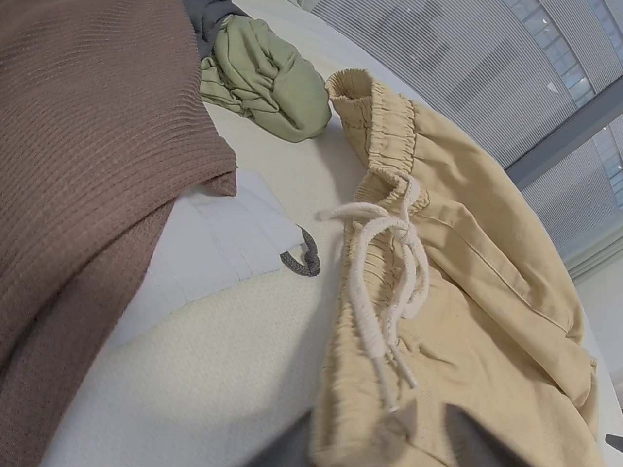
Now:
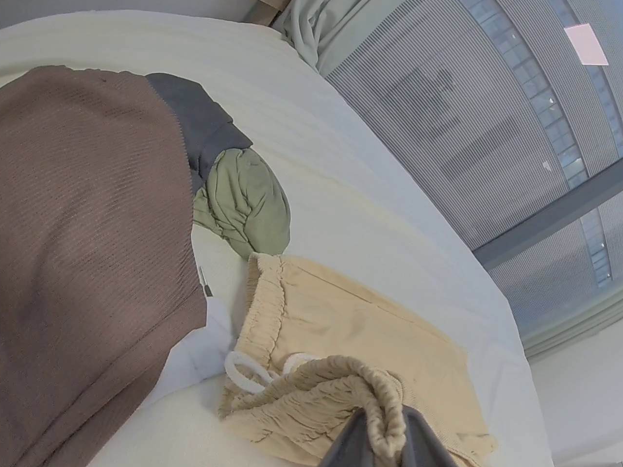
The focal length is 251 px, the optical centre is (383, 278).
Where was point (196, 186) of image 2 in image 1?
[201, 49]
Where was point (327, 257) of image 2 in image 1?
hidden
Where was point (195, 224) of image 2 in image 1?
[205, 94]
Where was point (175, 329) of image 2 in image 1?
[178, 169]
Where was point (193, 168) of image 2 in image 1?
[195, 28]
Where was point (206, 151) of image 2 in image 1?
[209, 12]
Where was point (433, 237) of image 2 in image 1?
hidden
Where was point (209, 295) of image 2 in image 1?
[232, 166]
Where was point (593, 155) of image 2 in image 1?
[597, 71]
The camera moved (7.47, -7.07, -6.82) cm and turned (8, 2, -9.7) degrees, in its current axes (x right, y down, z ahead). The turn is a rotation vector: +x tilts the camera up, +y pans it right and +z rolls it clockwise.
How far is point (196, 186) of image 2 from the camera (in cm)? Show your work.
Match in image 1: (201, 49)
Lens distortion: too large to triangulate
Depth ≈ 19.4 cm
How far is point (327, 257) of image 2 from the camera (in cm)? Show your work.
Match in image 1: hidden, so can't triangulate
Depth ≈ 33.5 cm
